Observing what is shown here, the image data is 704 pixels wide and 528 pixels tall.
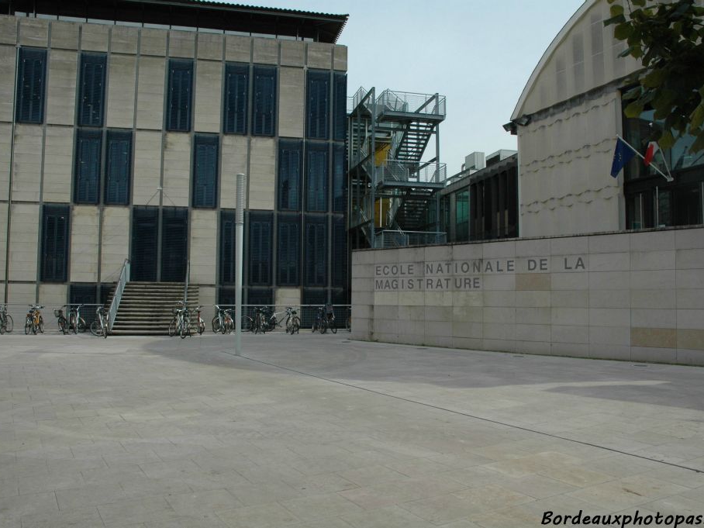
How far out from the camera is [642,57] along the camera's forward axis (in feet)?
15.5

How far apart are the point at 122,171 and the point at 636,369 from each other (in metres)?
23.5

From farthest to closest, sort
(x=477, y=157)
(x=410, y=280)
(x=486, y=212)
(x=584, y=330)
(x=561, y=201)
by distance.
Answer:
(x=477, y=157)
(x=486, y=212)
(x=561, y=201)
(x=410, y=280)
(x=584, y=330)

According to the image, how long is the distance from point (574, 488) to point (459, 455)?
1268mm

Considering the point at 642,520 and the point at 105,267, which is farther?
the point at 105,267

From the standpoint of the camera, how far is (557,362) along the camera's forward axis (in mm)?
14227

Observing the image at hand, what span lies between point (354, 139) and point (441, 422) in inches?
1188

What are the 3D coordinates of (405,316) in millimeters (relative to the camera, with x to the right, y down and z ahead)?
(1677, 1642, 19259)

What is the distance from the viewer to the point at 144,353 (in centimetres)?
1589

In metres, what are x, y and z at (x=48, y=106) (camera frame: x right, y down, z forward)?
(-13.74, -7.13, 27.91)

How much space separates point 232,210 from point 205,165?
2.44 metres

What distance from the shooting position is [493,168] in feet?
117

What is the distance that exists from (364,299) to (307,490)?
1575cm

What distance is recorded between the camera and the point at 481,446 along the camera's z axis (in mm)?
6378

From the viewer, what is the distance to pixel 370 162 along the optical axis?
102ft

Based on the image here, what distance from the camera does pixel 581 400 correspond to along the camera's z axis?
9.03 metres

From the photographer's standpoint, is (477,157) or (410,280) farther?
(477,157)

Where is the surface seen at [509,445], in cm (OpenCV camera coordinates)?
(163, 188, 640)

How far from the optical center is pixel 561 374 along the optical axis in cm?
1197

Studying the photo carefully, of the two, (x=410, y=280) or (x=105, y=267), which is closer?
(x=410, y=280)

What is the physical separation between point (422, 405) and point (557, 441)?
243cm

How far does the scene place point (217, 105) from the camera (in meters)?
29.3

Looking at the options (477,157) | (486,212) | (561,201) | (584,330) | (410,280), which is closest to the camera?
(584,330)
